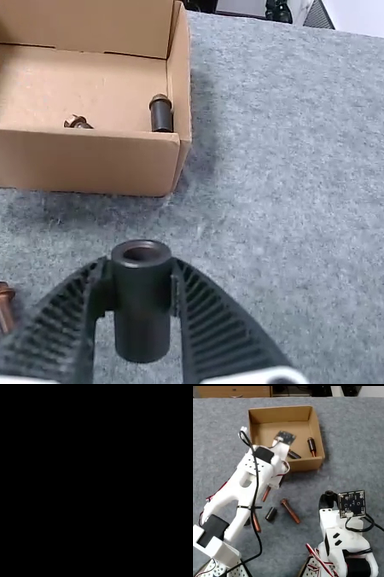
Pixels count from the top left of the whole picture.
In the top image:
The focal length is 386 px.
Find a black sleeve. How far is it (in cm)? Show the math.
Location: (142, 300)
Endpoints: (134, 362), (144, 239)
Apparent size = sqrt((144 - 134)**2 + (362 - 239)**2) = 123 px
True size ~ 4.3 cm
Distance = focal length * true size / apparent size = 386 * 4.3 / 123 = 13.5 cm
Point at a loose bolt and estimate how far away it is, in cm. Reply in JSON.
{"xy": [0, 304], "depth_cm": 23.2}
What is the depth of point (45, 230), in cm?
27.1
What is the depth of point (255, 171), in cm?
30.9
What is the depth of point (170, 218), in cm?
28.2
